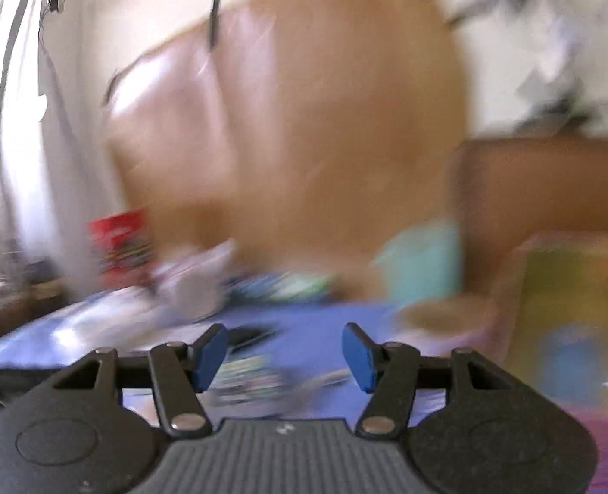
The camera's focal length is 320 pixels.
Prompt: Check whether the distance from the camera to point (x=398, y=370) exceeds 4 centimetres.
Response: yes

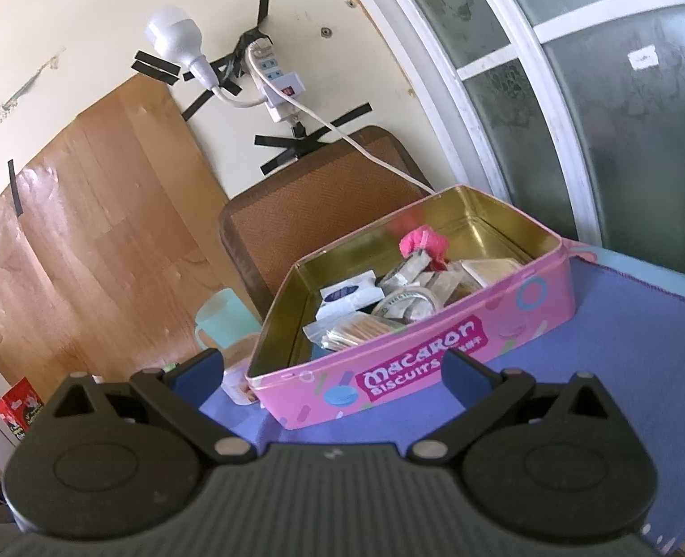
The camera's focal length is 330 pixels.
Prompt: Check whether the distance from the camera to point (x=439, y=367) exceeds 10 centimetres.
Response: yes

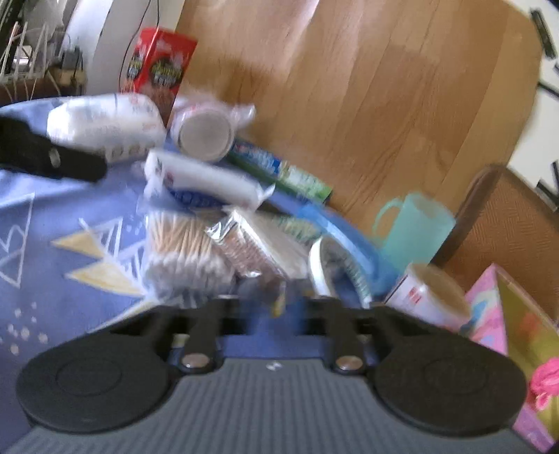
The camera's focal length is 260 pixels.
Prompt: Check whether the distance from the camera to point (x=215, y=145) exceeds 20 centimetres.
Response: yes

